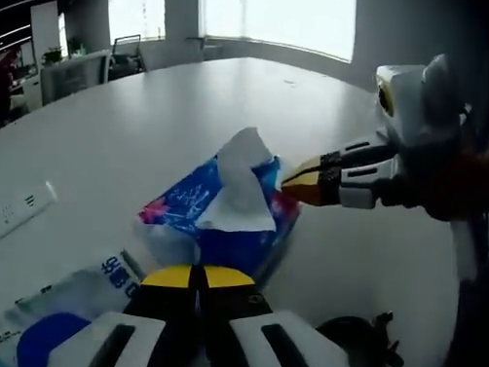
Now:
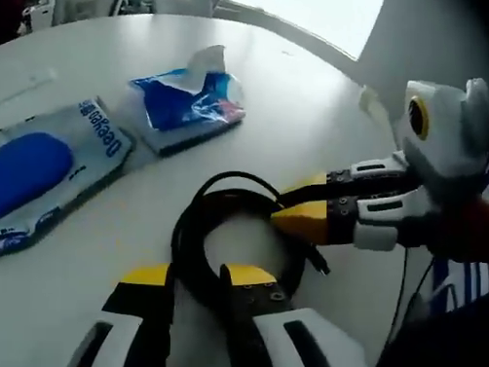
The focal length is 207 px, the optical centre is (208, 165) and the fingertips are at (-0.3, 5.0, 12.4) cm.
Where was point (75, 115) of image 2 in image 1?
[102, 285]
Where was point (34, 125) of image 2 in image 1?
[55, 296]
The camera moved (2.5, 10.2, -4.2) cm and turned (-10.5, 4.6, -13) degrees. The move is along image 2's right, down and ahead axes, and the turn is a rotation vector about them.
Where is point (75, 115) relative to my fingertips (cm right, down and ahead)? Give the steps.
Same point in image 1: (102, 285)
Lens distortion: too large to triangulate
Estimated depth ≈ 17.9 cm
Right of the camera ≈ -13.9 cm
Down from the camera ≈ -5.2 cm
From the fingertips = (right, down, depth) - fingertips = (-13.9, -5.2, 17.9) - (-0.3, 5.0, 12.4) = (-13.6, -10.2, 5.5) cm
Would the fingertips close on that exact spot? no
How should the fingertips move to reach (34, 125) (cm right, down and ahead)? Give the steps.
Same point in image 1: (55, 296)
Lens distortion: too large to triangulate
Estimated depth ≈ 16.0 cm
Right of the camera ≈ -18.7 cm
Down from the camera ≈ -4.3 cm
From the fingertips = (right, down, depth) - fingertips = (-18.7, -4.3, 16.0) - (-0.3, 5.0, 12.4) = (-18.4, -9.3, 3.6) cm
Would the fingertips close on that exact spot? no
